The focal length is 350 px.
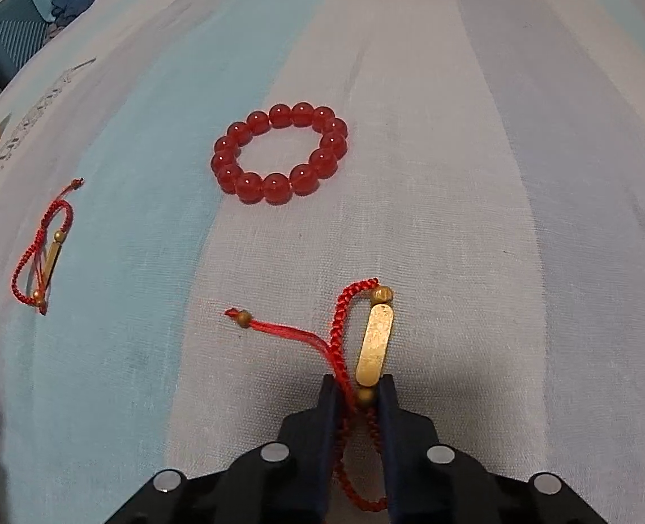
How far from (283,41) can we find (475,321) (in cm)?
27.5

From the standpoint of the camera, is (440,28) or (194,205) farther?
(440,28)

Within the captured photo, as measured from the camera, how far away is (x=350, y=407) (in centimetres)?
11.2

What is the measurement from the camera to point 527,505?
52mm

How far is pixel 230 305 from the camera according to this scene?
5.52 inches

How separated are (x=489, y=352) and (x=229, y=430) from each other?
103 mm

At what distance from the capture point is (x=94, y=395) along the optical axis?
0.427 feet

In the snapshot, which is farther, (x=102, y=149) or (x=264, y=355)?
(x=102, y=149)

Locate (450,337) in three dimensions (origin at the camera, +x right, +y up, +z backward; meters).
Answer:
(0.048, -0.028, -0.123)

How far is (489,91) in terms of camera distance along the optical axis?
19.6 cm

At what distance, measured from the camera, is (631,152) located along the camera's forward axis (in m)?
0.162

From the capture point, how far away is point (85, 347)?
0.466 ft

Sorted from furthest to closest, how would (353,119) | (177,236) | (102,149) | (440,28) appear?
(440,28) > (102,149) > (353,119) > (177,236)

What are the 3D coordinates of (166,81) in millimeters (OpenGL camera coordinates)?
(-140, 162, -257)

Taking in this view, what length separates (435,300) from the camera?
0.428ft

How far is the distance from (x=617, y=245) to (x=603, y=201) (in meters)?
0.029

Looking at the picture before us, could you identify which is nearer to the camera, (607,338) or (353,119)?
(607,338)

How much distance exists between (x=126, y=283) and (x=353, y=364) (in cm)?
11.8

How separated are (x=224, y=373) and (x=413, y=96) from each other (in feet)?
0.618

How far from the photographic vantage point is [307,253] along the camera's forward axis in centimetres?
14.8

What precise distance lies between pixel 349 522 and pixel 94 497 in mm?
121

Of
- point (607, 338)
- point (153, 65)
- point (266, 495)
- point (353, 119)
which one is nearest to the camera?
point (266, 495)

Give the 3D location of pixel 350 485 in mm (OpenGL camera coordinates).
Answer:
(8, -75, -100)
